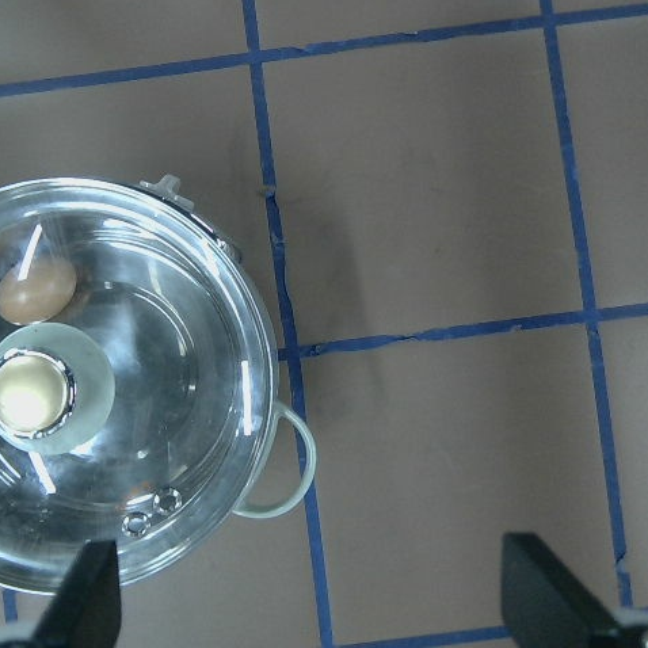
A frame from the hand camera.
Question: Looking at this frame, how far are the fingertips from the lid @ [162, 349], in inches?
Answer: 11.8 in

